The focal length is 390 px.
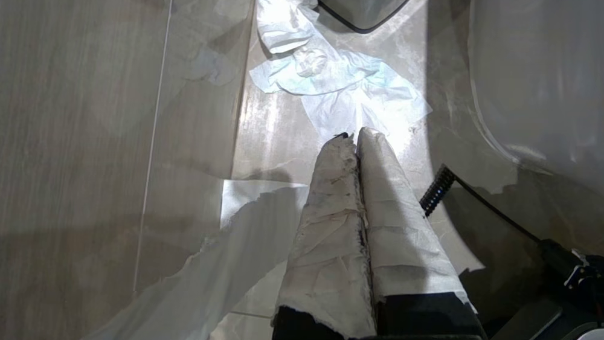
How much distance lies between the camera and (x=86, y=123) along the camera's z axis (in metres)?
0.244

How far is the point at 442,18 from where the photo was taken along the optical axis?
1.887ft

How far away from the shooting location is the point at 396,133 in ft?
1.897

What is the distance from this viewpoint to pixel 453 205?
583 mm

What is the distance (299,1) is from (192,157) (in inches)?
11.04

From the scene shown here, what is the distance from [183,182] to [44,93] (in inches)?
8.33

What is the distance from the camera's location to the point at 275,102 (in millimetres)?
580

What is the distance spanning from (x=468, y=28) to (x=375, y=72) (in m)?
0.157

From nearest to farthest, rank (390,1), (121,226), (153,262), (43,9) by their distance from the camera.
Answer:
(43,9) → (121,226) → (153,262) → (390,1)

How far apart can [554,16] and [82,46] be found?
16.46 inches

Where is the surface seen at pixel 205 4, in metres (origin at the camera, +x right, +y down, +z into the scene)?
(-0.096, -0.167, 0.398)

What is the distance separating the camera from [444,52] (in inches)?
22.67

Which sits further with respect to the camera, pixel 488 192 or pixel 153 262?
pixel 488 192

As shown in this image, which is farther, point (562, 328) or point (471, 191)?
point (471, 191)

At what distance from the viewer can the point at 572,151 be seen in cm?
41.3

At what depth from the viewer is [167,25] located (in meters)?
0.327

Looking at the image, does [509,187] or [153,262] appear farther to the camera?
[509,187]

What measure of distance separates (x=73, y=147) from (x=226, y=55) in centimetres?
28.9

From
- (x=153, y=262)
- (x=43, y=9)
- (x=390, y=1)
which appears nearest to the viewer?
(x=43, y=9)

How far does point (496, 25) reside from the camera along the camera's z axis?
0.496 metres

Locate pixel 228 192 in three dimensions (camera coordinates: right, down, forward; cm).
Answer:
(-10.3, 3.2, 56.2)

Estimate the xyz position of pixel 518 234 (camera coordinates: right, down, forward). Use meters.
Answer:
(0.328, 0.097, 0.581)

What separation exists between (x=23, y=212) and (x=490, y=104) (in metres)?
0.545
